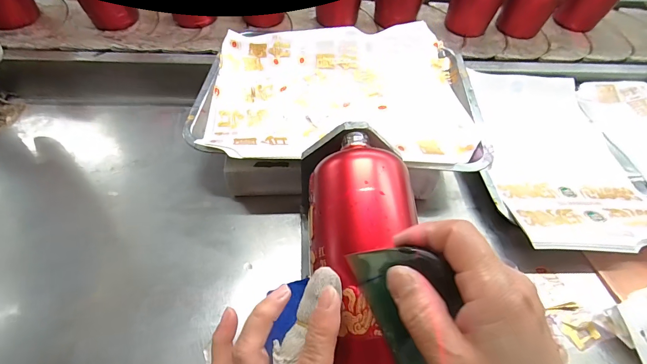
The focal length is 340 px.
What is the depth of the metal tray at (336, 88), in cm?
44.4
